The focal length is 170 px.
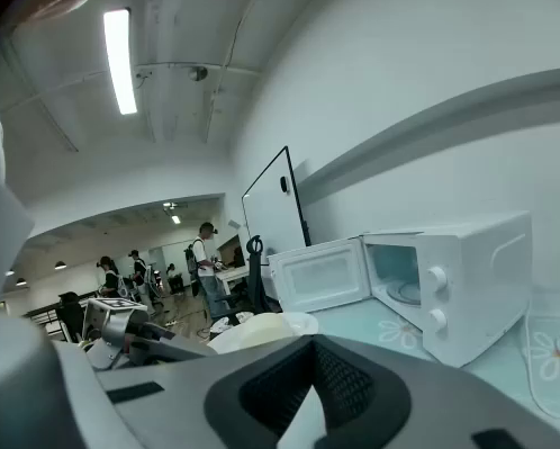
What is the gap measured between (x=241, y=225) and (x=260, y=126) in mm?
1690

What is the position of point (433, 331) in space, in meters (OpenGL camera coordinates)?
(0.274, -0.190, -0.193)

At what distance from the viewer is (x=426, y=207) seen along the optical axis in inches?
26.92

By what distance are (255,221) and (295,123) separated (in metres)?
1.070

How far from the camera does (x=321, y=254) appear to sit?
1.974ft

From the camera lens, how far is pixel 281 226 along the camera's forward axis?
1.431 m

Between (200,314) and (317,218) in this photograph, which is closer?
(317,218)

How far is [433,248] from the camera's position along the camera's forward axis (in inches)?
7.83

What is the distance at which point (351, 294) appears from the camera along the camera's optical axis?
569 mm

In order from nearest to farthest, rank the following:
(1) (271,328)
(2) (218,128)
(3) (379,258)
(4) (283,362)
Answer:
1. (4) (283,362)
2. (1) (271,328)
3. (3) (379,258)
4. (2) (218,128)

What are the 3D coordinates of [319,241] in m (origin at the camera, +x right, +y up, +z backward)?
(0.353, -0.148, -1.477)

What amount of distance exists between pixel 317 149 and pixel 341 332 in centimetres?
115.1

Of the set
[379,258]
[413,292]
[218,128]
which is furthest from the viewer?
[218,128]

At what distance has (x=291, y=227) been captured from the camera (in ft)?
4.262

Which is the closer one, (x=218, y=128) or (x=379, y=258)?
(x=379, y=258)

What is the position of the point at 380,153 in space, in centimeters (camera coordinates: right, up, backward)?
(58.1, 44.4, -88.4)

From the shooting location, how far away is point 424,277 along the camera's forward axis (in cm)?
22.3

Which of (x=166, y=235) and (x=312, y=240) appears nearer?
(x=312, y=240)

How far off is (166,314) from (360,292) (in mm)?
4811

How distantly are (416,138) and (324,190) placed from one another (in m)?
0.766

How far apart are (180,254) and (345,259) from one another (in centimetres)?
584.8

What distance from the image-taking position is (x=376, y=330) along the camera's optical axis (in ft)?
1.190

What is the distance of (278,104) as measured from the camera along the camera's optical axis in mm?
1573
